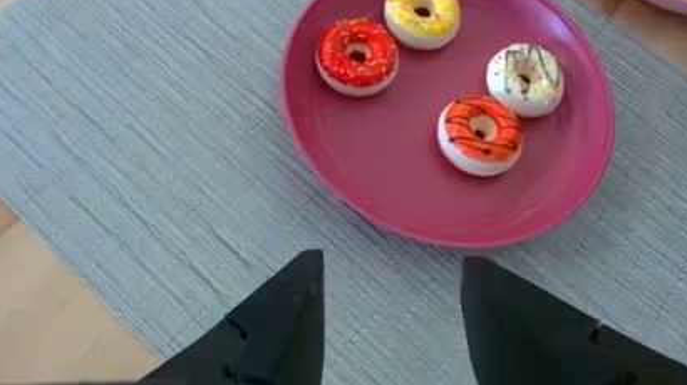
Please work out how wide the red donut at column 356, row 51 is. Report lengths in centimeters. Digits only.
4.9

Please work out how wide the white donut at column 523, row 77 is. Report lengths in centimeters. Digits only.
4.7

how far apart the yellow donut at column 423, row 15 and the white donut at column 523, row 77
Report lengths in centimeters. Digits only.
7.8

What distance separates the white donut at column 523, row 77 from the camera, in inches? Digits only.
13.6

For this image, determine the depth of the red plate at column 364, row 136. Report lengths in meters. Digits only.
0.327

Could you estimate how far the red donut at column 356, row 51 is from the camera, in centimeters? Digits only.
34.3

